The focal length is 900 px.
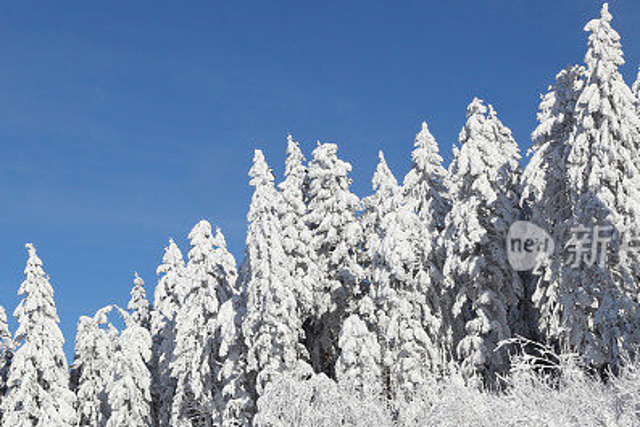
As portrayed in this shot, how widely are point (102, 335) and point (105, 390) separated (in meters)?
3.00

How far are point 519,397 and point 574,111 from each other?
17.8 m

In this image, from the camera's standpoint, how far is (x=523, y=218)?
111 ft

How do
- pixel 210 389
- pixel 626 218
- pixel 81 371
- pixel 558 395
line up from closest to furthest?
1. pixel 558 395
2. pixel 626 218
3. pixel 210 389
4. pixel 81 371

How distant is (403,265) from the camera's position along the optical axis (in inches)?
1268

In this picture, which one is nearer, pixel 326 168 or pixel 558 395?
pixel 558 395

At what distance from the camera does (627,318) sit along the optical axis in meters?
27.5

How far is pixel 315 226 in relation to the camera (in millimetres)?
36524

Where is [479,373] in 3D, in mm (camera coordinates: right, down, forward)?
(5321, 5391, 30793)

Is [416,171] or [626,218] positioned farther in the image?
[416,171]

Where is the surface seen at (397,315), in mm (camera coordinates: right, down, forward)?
(2646, 3539, 31501)

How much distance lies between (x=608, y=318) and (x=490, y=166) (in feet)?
25.6

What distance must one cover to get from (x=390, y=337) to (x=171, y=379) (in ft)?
36.3

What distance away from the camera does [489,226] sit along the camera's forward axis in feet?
108

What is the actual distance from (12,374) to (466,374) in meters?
17.0

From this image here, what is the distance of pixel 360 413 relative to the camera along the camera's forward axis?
66.9 feet

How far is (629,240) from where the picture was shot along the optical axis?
2834 centimetres

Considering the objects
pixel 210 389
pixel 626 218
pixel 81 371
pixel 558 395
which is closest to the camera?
pixel 558 395

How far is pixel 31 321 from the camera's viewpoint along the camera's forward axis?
115 feet

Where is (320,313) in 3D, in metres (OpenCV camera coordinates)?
(-0.03, 3.89, 34.91)

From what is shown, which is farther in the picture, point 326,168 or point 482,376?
point 326,168

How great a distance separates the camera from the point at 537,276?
3340 cm

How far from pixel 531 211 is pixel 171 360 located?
1567cm
